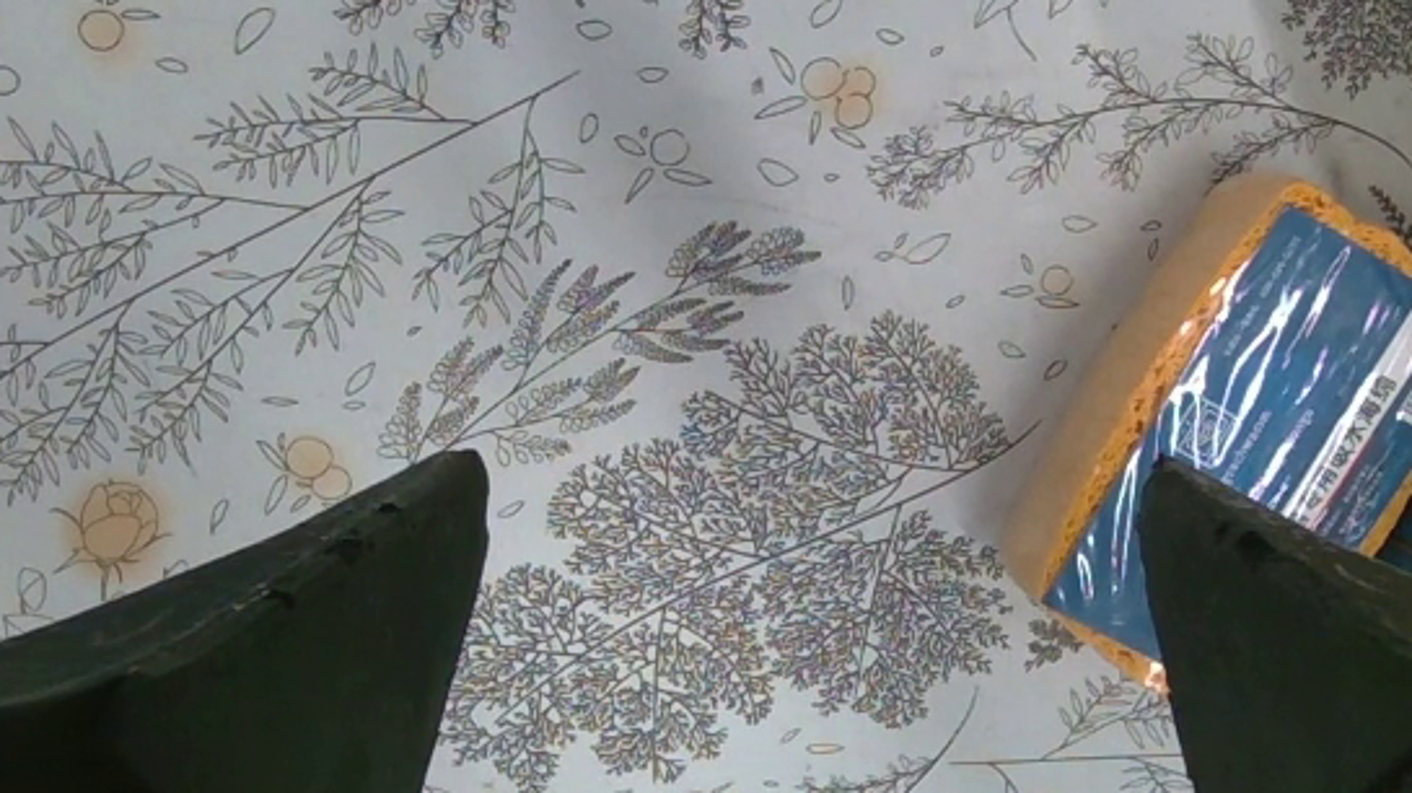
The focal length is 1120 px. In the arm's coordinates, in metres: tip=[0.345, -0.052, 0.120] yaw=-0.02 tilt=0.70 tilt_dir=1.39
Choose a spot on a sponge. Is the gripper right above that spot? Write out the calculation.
Sponge: at (1273, 390)
Going straight down, the gripper lands at: (749, 333)
Error right in the picture ≈ 0.109 m
Error up in the picture ≈ -0.009 m
Picture right, in the arm's axes = (cos(yaw), sin(yaw)) = (cos(-0.02), sin(-0.02)) = (1.000, -0.020)
Picture up, in the arm's axes = (-sin(yaw), cos(yaw)) = (0.020, 1.000)
Move = error right × picture right + error up × picture up = 0.109 × (1.000, -0.020) + (-0.009) × (0.020, 1.000) = (0.109, -0.011) m
New position = tip + move = (0.345, -0.052) + (0.109, -0.011) = (0.454, -0.063) m
Length of the move = √(0.109² + (-0.011)²) = 0.110 m
Lined up (within 0.02 m)? 0.110 ≥ 0.02, so no
